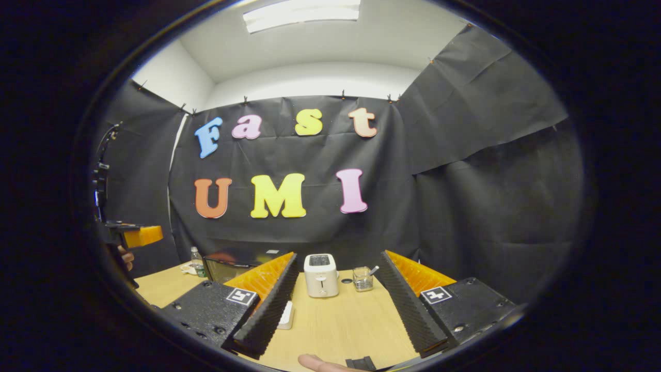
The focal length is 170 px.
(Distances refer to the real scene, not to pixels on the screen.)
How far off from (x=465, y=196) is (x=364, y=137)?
0.773 m

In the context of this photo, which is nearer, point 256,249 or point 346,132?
point 256,249

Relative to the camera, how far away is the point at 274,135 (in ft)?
3.420

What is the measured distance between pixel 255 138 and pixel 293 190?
0.510 meters

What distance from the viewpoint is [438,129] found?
2.421 ft

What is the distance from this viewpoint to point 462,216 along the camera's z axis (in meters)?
0.600

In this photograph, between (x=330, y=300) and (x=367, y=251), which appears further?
(x=367, y=251)

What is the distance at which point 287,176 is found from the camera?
999 millimetres

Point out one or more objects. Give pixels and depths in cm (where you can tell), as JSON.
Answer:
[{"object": "white toaster", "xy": [320, 275], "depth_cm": 53.7}, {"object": "oven", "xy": [227, 267], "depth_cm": 50.7}, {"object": "spoon", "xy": [374, 270]}]

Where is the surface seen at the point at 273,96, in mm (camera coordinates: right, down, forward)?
(-487, -871, 1108)

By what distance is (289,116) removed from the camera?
1077 mm

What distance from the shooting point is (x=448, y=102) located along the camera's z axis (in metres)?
0.599

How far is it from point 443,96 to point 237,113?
143.2cm

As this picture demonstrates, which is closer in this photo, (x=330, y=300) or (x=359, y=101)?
(x=330, y=300)

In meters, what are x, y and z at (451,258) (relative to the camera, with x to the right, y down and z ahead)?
(0.626, 0.412, 0.634)

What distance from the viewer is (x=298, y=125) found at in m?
1.067

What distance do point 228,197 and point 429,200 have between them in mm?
1264

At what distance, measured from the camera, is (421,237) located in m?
0.933
